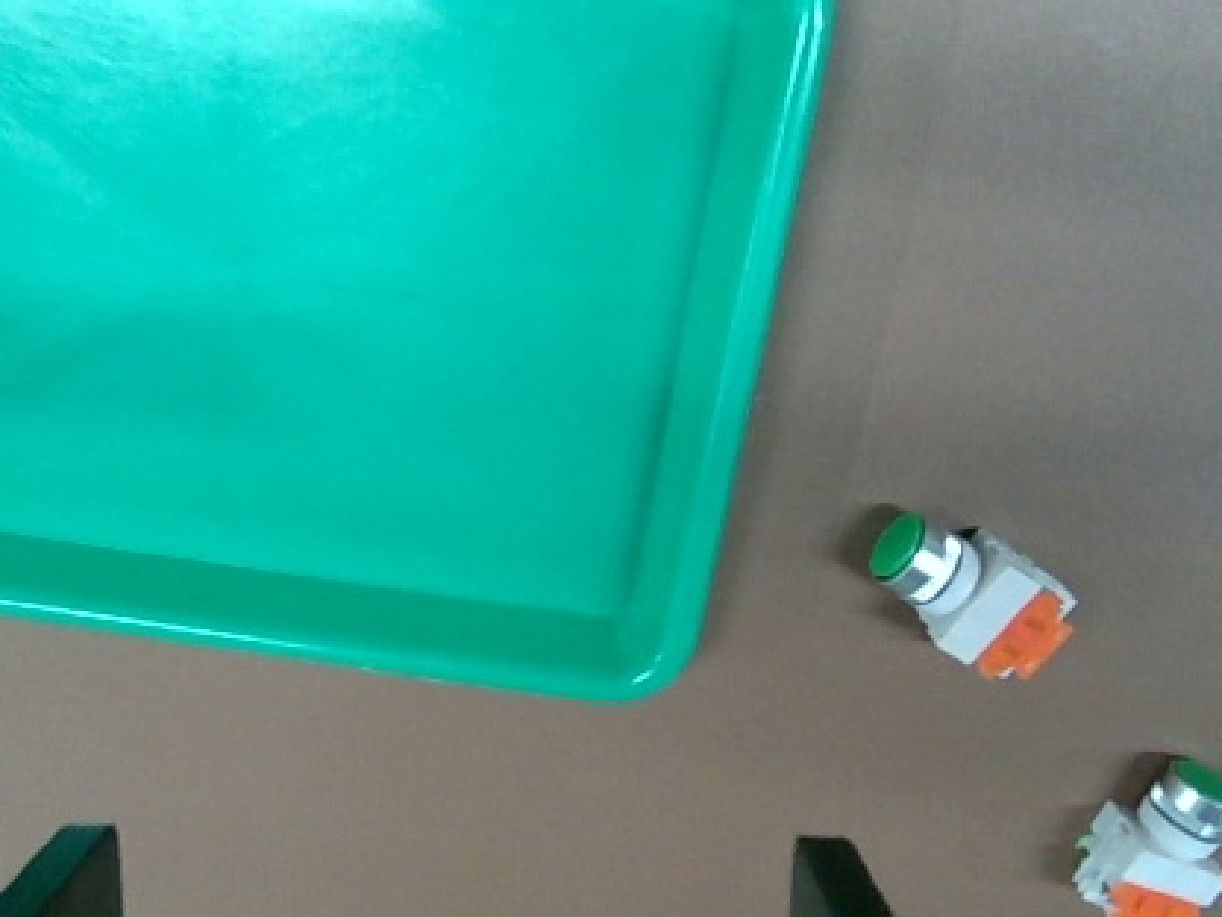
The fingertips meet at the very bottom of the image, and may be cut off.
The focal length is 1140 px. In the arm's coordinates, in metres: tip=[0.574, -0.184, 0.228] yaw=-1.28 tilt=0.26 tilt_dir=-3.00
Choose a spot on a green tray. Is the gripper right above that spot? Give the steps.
Green tray: pixel (215, 236)
Where the gripper would land: (522, 423)
Offset right in the image ≈ -0.097 m
Offset up in the image ≈ 0.064 m
Image right, in the arm's axes = (cos(yaw), sin(yaw)) = (cos(-1.28), sin(-1.28)) = (0.287, -0.958)
Image up, in the arm's axes = (-sin(yaw), cos(yaw)) = (0.958, 0.287)
Move = offset right · image right + offset up · image up = -0.097 · (0.287, -0.958) + 0.064 · (0.958, 0.287) = (0.033, 0.111) m
Target = tip + move = (0.574, -0.184) + (0.033, 0.111) = (0.607, -0.073) m
Distance to move = √(0.033² + 0.111²) = 0.116 m
Lined up (within 0.02 m)? 0.116 ≥ 0.02, so no
